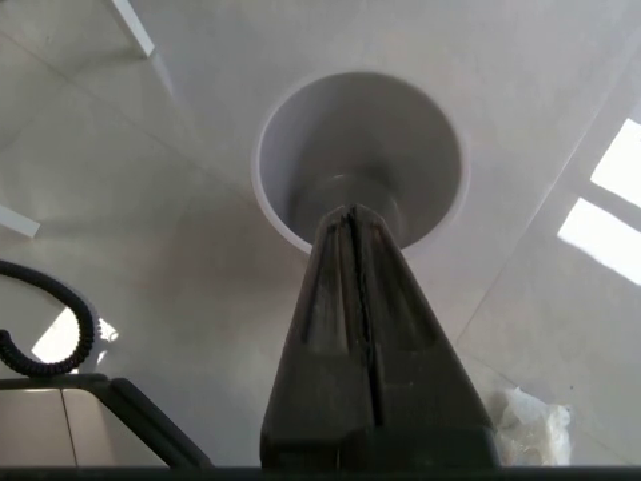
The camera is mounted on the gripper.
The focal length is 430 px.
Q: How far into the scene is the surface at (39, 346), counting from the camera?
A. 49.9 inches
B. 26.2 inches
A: B. 26.2 inches
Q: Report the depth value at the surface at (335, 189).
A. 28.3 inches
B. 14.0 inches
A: A. 28.3 inches
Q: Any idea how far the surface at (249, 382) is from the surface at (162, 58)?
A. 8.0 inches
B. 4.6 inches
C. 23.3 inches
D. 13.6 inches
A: C. 23.3 inches
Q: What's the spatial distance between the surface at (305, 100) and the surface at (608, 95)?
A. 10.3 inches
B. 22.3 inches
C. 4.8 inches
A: B. 22.3 inches
